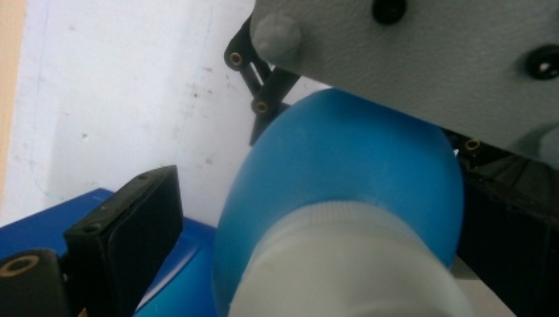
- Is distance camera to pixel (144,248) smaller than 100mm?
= yes
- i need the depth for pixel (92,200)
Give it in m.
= 0.324
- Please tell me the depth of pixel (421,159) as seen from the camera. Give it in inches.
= 2.8
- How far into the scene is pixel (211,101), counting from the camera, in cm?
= 32.3
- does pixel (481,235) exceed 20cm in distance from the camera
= no
